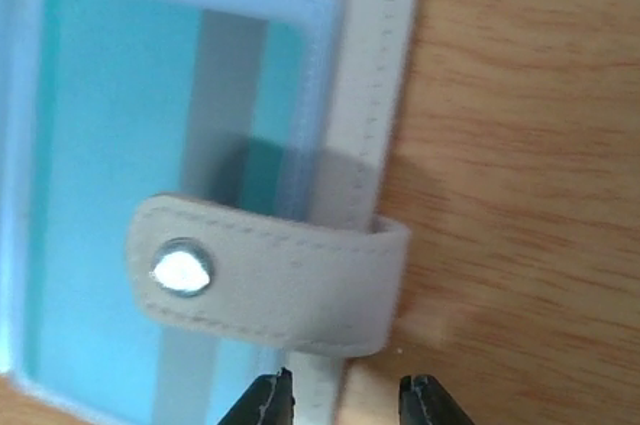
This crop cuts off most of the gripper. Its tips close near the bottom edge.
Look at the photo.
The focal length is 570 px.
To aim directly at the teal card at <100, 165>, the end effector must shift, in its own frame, up.
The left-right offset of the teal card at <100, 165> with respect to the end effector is 4.8cm to the left.
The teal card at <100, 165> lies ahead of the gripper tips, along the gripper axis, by 3.0cm.
